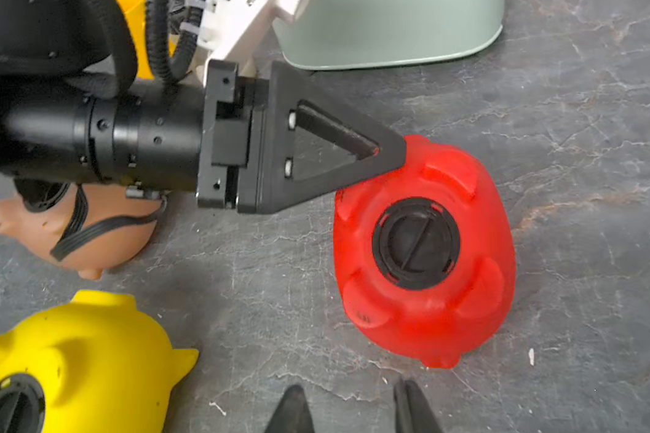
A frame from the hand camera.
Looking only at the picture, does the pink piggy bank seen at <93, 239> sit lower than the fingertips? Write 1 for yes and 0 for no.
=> 0.
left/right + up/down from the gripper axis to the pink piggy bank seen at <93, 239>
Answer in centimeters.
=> You'd move 19.4 cm to the left and 9.5 cm down.
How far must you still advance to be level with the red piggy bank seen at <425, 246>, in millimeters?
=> 106 mm ahead.
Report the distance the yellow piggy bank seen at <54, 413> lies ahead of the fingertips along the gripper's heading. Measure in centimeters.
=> 6.8 cm along the approach axis.
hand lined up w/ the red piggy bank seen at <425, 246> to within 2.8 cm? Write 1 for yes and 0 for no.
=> 0
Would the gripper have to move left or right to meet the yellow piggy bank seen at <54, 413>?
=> Should be left.
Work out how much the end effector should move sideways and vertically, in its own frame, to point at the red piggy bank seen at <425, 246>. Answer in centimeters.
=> Aligning the claw with the red piggy bank seen at <425, 246> in the end effector's frame takes 3.6 cm to the right and 3.8 cm down.
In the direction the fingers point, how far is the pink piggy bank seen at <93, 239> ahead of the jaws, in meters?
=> Still 0.189 m.
